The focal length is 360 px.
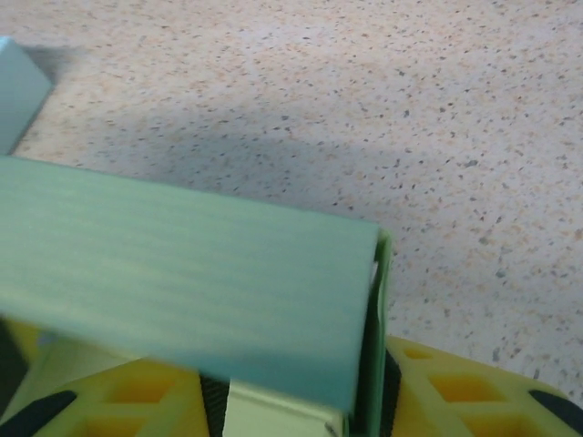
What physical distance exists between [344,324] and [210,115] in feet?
0.63

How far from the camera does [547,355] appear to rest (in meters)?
0.15

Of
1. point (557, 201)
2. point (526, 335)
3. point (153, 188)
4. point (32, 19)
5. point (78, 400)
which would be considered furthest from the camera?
point (32, 19)

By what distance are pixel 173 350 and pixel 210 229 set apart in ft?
0.08

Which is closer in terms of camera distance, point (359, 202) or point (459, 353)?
point (459, 353)

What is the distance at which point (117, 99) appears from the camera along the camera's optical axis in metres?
0.24

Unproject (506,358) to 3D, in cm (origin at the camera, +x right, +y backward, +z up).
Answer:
(9.1, -15.0, -5.8)

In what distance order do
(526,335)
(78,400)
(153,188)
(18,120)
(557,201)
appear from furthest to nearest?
(18,120) → (557,201) → (526,335) → (153,188) → (78,400)

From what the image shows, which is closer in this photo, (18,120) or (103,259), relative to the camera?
(103,259)

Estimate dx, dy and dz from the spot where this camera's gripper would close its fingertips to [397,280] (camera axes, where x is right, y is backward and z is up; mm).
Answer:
(48, -76, 7)

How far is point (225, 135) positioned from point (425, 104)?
0.12m

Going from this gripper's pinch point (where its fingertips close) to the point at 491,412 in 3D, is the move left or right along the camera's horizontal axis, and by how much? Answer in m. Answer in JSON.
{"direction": "right", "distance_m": 0.031}

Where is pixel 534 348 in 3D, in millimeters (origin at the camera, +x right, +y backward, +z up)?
(103, -150, -54)

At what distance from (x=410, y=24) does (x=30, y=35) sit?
0.963 ft

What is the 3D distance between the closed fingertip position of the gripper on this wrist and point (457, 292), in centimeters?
10.3

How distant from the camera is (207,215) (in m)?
0.08

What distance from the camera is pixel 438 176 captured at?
18.9 centimetres

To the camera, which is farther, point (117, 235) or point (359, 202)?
point (359, 202)

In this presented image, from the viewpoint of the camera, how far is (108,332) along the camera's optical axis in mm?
67

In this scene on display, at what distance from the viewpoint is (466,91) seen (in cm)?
20.9

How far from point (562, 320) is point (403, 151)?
0.357ft

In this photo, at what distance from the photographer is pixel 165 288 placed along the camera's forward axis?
7.1 cm

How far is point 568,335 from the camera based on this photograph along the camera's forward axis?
151 millimetres

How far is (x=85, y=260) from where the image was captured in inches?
2.96

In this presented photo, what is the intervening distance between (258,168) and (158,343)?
0.488ft

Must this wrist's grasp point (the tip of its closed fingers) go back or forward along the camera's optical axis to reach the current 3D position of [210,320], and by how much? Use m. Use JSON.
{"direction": "back", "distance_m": 0.026}

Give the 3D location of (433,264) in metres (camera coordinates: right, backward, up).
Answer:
(0.067, -0.170, -0.020)
